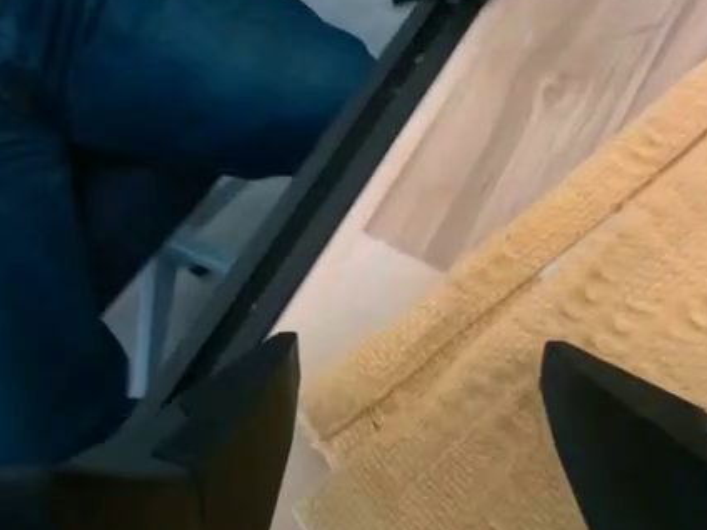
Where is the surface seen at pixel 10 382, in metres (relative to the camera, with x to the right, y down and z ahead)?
(-0.278, 0.095, 0.445)

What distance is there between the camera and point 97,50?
0.514m

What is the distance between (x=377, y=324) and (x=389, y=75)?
78 mm

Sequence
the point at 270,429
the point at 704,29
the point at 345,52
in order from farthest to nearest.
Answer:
the point at 345,52 → the point at 704,29 → the point at 270,429

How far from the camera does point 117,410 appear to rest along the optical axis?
0.519 meters

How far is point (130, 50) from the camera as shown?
0.513 meters

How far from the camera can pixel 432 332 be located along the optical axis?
12.8 cm

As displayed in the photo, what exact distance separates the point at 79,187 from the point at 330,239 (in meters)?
0.528

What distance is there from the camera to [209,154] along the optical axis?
1.829 ft

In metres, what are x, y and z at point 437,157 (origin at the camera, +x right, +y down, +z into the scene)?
(0.023, -0.029, 0.147)

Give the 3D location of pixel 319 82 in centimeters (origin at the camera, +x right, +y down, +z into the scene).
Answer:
(-3.1, -16.7, 49.5)

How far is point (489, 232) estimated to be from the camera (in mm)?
135

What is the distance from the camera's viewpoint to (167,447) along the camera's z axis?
0.062 metres

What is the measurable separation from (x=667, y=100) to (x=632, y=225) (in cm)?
3.8

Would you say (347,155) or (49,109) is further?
(49,109)

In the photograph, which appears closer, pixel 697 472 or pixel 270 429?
pixel 697 472

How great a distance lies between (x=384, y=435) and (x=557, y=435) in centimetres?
4.0

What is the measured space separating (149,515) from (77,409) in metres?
0.493

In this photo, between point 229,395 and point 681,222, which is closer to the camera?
point 229,395

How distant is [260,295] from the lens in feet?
0.472

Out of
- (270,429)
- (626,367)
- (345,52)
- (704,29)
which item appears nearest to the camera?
(270,429)

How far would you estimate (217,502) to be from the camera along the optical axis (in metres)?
0.065

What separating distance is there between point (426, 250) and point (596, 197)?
0.044 meters
